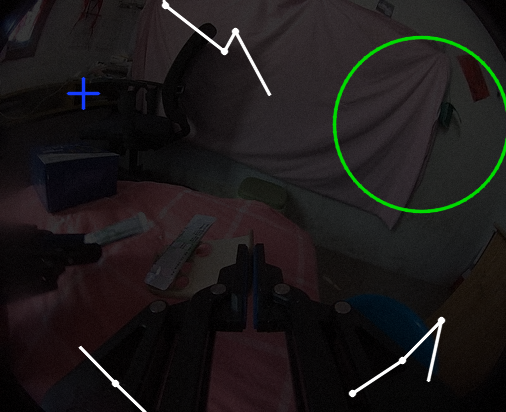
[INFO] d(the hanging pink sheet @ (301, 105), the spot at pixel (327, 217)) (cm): 64.3
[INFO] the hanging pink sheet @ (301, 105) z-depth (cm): 84.6
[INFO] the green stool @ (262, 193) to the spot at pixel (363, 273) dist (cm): 82.2
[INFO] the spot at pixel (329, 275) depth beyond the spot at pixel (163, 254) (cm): 83.3
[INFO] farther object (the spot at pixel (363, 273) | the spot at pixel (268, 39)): spot at pixel (363, 273)
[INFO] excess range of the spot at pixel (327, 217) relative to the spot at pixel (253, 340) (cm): 94.5
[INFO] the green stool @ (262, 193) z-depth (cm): 90.6
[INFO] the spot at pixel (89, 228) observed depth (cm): 18.5
